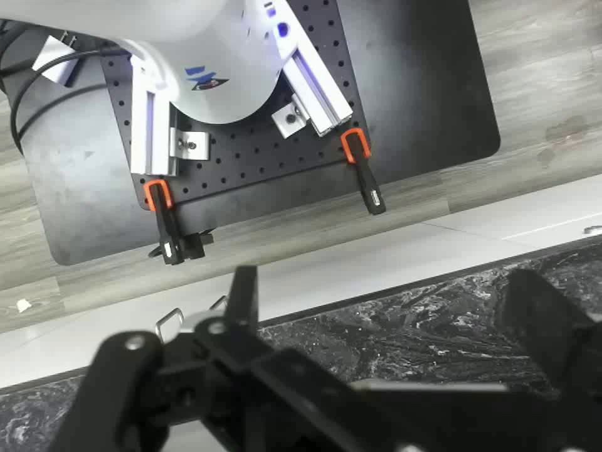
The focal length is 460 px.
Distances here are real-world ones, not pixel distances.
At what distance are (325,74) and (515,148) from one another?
1009mm

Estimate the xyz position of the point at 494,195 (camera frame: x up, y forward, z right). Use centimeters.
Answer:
(9.0, 135.7, 56.9)

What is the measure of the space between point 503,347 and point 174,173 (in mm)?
435

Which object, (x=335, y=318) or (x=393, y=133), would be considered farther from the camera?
(x=393, y=133)

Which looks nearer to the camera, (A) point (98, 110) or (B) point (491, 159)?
(A) point (98, 110)

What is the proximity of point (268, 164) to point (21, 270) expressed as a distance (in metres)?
1.245

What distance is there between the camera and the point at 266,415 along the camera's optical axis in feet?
0.315

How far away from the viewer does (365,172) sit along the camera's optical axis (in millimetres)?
557

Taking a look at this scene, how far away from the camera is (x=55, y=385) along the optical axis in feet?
1.772

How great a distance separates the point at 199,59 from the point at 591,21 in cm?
135.9

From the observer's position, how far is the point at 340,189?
58.3 centimetres

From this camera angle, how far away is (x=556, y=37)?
4.330ft

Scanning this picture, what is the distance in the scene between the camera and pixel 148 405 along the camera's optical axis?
96 millimetres

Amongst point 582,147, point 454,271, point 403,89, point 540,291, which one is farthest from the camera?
point 582,147

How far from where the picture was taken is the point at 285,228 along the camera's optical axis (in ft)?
4.542

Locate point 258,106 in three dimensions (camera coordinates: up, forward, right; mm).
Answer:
(140, 541, -50)

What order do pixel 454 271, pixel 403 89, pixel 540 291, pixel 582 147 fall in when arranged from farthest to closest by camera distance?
1. pixel 582 147
2. pixel 403 89
3. pixel 454 271
4. pixel 540 291

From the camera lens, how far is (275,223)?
1.385 meters

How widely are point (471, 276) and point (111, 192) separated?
17.88 inches

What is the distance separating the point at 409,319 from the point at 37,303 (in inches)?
53.35

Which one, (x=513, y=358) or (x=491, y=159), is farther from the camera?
(x=491, y=159)

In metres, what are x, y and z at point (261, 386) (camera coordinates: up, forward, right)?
(-0.031, 0.090, -0.008)

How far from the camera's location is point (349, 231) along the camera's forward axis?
4.506ft
